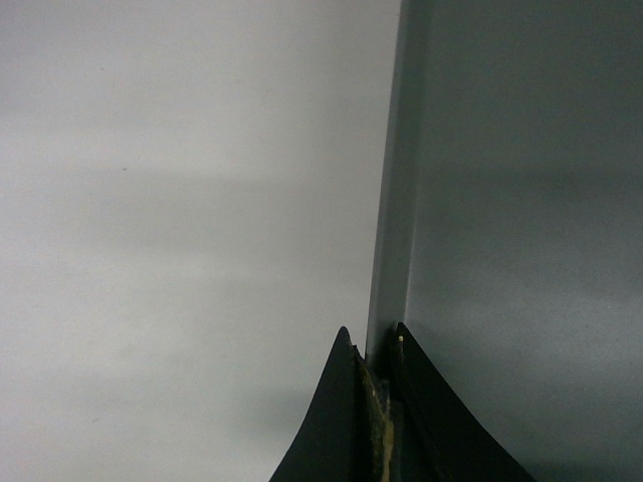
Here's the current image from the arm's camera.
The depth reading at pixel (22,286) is 7.1 inches.
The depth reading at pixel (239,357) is 6.8 inches.
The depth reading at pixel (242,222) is 7.1 inches.
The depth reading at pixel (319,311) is 6.7 inches.
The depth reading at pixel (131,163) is 7.3 inches.
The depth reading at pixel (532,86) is 4.3 inches.
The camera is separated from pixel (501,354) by 4.0 inches.
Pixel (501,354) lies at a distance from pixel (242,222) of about 4.7 inches.
